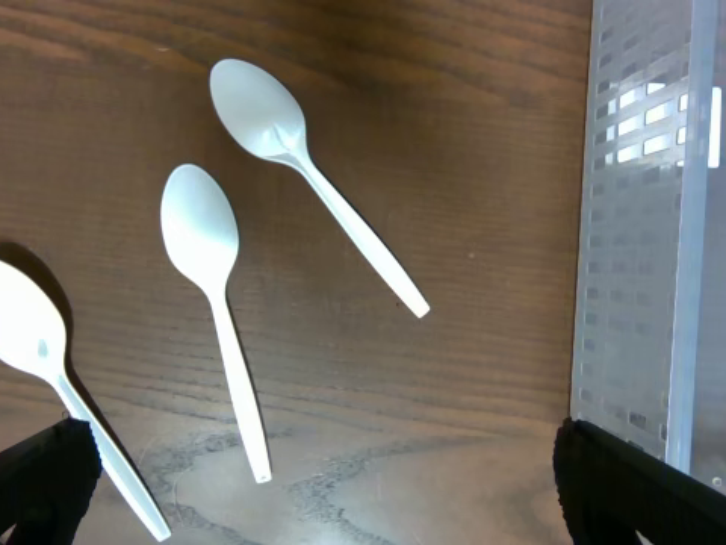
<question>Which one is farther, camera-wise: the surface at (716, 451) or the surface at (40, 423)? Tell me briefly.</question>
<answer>The surface at (716, 451), by depth.</answer>
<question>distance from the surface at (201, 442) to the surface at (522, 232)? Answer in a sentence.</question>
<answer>It's about 20.5 cm.</answer>
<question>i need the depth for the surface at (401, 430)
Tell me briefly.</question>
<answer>26.6 cm, roughly.</answer>
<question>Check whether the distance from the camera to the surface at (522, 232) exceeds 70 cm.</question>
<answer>No</answer>
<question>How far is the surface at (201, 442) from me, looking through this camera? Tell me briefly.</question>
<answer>Close to 24.8 cm.</answer>
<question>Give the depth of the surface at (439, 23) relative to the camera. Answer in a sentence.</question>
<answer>I'd say 26.5 cm.</answer>
